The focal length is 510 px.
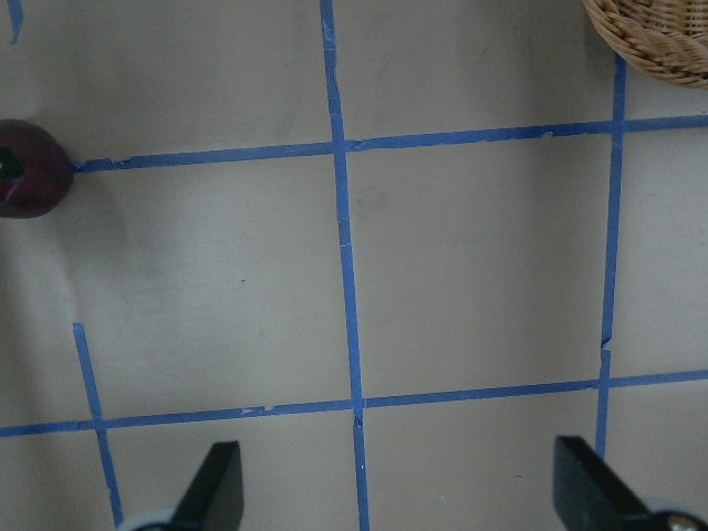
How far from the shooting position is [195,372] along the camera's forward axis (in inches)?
18.61

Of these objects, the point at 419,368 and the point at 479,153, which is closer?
the point at 479,153

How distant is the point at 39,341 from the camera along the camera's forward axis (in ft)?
1.51

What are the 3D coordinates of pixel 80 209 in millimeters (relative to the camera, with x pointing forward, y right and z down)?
(434, -233, -47)

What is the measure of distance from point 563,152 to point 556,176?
21 mm

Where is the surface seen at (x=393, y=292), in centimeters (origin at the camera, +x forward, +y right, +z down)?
(46.0, 3.3, 2.4)

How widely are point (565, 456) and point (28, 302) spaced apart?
46.8 cm

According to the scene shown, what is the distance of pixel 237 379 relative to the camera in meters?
0.48

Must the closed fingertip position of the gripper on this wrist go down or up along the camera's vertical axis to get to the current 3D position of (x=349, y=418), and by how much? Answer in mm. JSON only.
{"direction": "down", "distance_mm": 88}

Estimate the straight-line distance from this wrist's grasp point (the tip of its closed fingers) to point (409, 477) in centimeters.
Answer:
38.0

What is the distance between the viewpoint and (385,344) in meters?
0.47

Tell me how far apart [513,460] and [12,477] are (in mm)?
488

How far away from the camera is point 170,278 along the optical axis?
0.45 m

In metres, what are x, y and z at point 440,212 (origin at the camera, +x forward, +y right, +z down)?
(0.444, 0.073, -0.045)

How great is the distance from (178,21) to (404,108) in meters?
0.19

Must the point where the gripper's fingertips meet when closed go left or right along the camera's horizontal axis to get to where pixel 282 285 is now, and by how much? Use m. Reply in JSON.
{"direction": "left", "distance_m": 0.077}

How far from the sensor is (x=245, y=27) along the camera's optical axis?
15.86 inches

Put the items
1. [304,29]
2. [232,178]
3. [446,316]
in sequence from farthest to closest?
[446,316] → [232,178] → [304,29]

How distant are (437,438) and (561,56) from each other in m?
0.36

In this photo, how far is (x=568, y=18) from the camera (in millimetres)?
408

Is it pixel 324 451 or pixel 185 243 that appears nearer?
pixel 185 243

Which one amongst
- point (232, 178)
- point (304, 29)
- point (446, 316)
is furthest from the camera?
point (446, 316)

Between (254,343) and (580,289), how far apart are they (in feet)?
0.98

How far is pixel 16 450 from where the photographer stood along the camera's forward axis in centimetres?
48.7

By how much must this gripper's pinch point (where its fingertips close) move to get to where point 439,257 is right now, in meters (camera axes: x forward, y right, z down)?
(0.293, 0.062, -0.065)

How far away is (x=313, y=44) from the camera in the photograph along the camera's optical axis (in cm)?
40.8

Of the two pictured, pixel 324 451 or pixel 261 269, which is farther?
pixel 324 451
